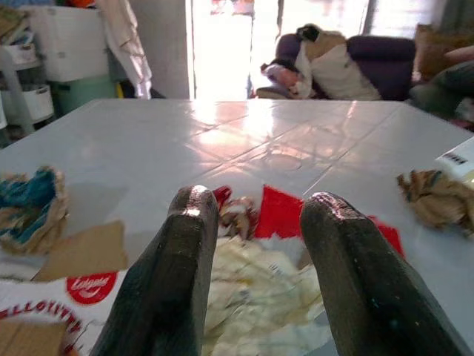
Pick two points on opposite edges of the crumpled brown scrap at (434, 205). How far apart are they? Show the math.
Actual size ≈ 5.1 cm
Endpoints: (430, 227), (443, 171)
Size in pixels = sqrt((443 - 430)^2 + (227 - 171)^2) = 57 px
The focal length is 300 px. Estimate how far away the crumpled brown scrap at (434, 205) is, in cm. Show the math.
Distance = focal length * actual size / size in pixels = 300 * 5.1 / 57 = 26.8 cm
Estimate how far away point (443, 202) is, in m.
0.27
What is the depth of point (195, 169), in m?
0.39
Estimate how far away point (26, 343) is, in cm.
15.7
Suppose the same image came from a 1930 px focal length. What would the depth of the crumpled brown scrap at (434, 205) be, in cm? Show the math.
Distance = focal length * actual size / size in pixels = 1930 * 5.1 / 57 = 172.7 cm
